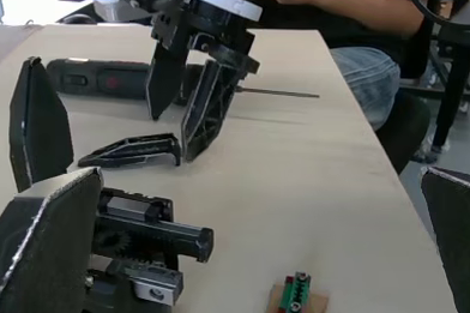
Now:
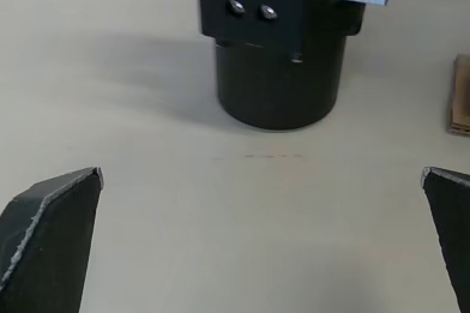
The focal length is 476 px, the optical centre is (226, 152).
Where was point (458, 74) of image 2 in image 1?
[269, 307]
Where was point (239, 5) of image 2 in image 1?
hidden
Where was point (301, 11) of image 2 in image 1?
[115, 312]
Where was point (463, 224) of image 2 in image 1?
on the gripper
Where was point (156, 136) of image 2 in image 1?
out of view
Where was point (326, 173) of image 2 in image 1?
out of view
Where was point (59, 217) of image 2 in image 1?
on the gripper
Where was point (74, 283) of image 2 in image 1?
on the gripper
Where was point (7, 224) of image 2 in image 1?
on the gripper
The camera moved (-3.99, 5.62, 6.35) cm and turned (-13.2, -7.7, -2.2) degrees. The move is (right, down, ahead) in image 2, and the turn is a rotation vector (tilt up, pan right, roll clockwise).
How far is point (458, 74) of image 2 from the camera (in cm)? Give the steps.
Same point in image 1: (269, 307)
Lens distortion: small
Corrected for the turn = (269, 307) rotated by (13.2, 7.7, 2.2) degrees = (328, 197)
Shift in x = 328 - 458 = -130 px
Pixels from centre = 328 - 226 = 102 px
Depth = (focal length * move right - pixels from centre * move ahead) / shift = (476 * (-3.99) - 102 * 6.35) / (-130) = (-1899.24 - 647.7) / (-130) = -2546.94 / (-130) = 19.6 cm
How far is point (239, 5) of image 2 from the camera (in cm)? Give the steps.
Same point in image 1: hidden, so can't triangulate
Depth ≈ 13.9 cm
